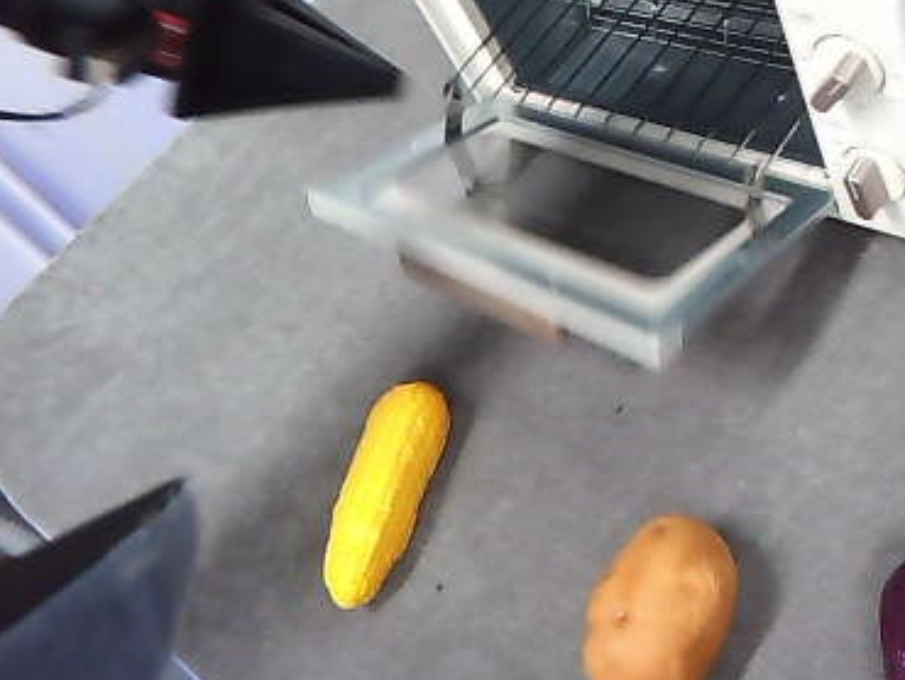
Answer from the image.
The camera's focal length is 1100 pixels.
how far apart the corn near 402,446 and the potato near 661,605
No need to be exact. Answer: About 20cm
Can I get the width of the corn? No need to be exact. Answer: About 4cm
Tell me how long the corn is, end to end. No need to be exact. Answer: About 13cm
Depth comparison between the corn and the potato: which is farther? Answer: The corn
